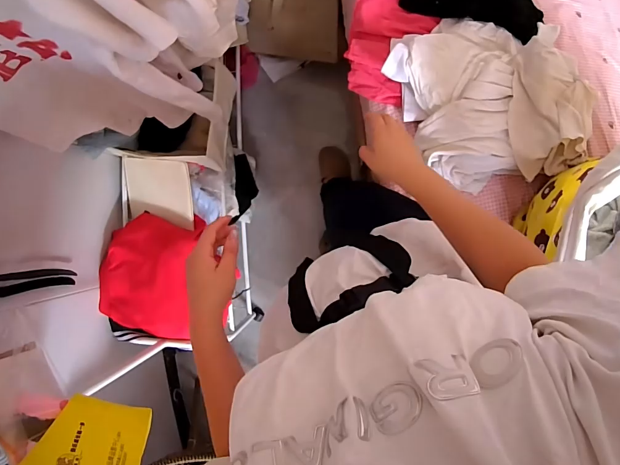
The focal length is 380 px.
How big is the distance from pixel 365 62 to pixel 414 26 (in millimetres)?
137

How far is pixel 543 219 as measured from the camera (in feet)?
1.836

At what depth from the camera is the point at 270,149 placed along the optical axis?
1.327m

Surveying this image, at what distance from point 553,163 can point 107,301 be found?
1123mm

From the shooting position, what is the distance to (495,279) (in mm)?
374

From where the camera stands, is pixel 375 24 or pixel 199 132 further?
pixel 199 132

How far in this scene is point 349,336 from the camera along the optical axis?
259 millimetres

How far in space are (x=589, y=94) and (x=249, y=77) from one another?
1.087 m

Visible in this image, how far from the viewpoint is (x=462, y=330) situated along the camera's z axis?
21.1 cm

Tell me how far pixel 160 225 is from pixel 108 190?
21.3 cm

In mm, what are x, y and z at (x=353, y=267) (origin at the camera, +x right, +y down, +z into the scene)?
(48, 40, 427)

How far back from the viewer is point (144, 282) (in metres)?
0.912

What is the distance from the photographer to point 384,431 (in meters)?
0.187

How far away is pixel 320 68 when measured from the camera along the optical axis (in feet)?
4.328

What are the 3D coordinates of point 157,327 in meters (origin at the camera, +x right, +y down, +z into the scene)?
(-0.388, 0.250, 0.896)

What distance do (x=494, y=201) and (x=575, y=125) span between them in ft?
0.787

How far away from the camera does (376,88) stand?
758mm

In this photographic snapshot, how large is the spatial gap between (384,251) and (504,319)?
241 mm

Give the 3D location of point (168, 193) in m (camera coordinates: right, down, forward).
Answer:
(-0.373, -0.099, 0.950)
